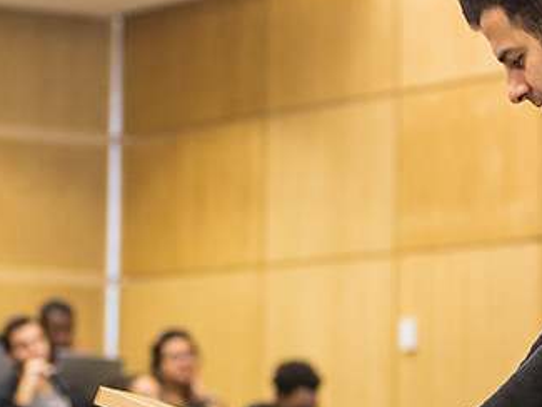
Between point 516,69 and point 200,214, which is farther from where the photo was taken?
point 200,214

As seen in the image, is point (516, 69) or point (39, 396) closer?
point (516, 69)

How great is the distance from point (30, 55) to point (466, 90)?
333 centimetres

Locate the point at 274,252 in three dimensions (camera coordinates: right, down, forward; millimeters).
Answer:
(17, 271, 10193)

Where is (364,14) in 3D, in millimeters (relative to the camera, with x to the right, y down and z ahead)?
(489, -992, 9690)

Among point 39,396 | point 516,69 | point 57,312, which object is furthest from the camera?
point 57,312

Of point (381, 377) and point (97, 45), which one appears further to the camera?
point (97, 45)

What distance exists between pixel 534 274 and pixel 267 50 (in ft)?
7.92

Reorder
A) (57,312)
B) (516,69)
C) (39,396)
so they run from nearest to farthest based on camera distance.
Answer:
(516,69), (39,396), (57,312)

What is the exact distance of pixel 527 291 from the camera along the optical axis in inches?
341

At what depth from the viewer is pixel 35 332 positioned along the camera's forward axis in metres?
8.91

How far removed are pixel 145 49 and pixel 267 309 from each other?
2.02 meters

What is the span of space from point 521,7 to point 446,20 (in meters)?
7.01

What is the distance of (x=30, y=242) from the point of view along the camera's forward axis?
37.0 ft

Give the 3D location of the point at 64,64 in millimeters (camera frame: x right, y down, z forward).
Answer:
(-1287, -867, 11419)

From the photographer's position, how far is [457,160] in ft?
29.9

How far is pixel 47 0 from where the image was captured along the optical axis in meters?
10.9

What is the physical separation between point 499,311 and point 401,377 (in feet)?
2.46

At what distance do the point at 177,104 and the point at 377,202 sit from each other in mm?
1924

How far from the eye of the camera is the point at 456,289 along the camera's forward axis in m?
9.04

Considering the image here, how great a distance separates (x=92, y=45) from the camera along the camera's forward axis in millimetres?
11489

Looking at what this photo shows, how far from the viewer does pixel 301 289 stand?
997 cm

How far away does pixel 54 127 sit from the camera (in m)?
11.4
